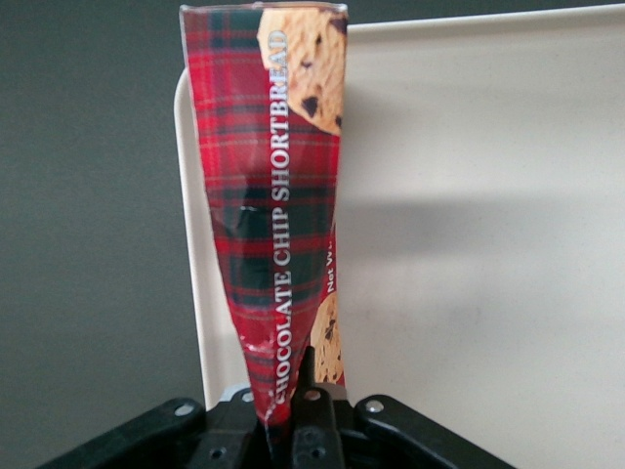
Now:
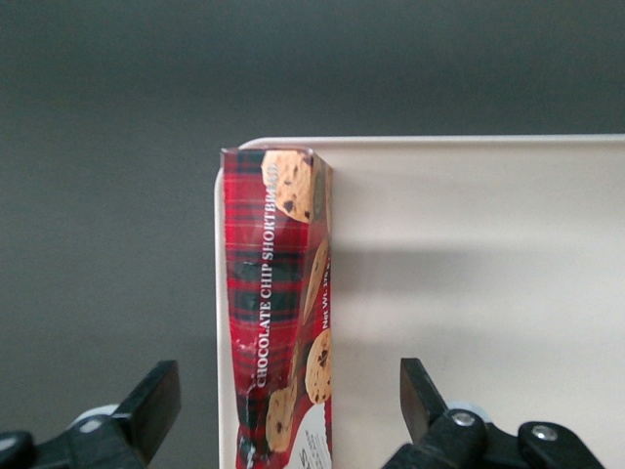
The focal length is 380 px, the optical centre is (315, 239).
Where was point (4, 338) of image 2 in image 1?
out of view
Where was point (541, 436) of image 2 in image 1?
on the gripper
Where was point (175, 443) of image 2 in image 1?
hidden
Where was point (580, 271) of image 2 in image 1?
out of view
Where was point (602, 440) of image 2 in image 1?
out of view
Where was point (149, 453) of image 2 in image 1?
on the gripper
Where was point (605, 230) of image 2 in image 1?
out of view
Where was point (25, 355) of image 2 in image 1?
out of view
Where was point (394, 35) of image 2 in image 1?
out of view
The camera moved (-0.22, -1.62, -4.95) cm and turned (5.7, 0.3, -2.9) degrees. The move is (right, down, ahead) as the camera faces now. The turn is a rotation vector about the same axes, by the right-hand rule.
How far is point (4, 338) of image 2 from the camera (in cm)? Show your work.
Same point in image 1: out of view, so can't triangulate
Estimated depth ~ 27.0 cm
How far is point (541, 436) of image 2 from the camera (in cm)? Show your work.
Same point in image 1: it moves with the camera, so can't triangulate
Estimated depth ~ 9.3 cm
